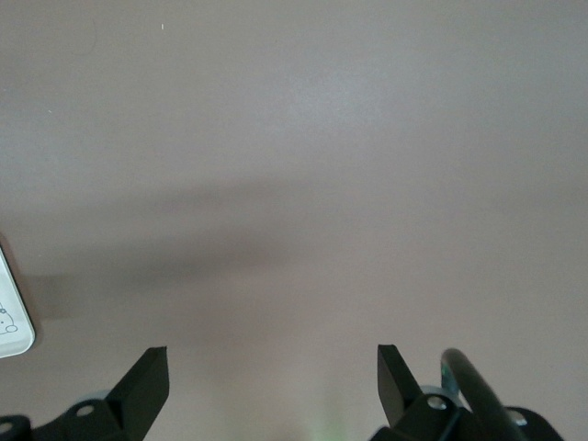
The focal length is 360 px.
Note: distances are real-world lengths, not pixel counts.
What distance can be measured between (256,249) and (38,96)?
0.383 meters

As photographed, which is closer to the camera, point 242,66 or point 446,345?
point 242,66

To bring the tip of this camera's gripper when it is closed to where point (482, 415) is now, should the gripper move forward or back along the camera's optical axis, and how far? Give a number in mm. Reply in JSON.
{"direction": "back", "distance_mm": 61}

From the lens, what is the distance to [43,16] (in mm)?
478

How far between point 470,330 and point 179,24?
0.673 metres

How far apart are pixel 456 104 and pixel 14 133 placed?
650 millimetres

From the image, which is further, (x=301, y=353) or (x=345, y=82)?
(x=301, y=353)

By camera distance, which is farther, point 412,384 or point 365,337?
point 365,337

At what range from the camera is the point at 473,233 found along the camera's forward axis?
0.578 m

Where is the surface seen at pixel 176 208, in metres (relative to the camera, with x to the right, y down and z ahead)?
(-0.184, -0.021, 0.546)

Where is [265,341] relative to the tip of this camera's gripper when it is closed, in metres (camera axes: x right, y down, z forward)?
(-0.041, 0.144, 0.444)

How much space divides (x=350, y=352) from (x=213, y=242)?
0.998ft

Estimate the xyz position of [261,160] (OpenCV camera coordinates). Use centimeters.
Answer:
(-5.3, -9.3, 53.6)

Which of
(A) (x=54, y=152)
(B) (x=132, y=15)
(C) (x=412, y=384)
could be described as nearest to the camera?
(C) (x=412, y=384)

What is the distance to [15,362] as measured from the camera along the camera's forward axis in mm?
594

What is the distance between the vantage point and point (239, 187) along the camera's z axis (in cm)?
54.4

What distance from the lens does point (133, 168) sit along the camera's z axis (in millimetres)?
530

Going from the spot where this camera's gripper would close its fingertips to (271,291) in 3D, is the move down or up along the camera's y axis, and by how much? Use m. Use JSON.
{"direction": "down", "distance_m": 0.055}

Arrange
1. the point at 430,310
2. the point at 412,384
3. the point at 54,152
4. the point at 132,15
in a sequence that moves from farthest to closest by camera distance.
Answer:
the point at 430,310 > the point at 54,152 > the point at 132,15 > the point at 412,384

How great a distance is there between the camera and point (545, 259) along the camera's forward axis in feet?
1.951

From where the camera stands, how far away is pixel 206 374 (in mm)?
617

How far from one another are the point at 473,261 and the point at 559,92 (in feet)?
0.939

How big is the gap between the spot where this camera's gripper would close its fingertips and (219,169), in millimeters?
411

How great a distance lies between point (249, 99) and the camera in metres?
0.515

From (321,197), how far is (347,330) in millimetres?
237

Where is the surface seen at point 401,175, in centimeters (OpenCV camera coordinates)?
(16.4, -7.1, 55.1)

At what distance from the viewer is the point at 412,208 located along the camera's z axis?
1.849ft
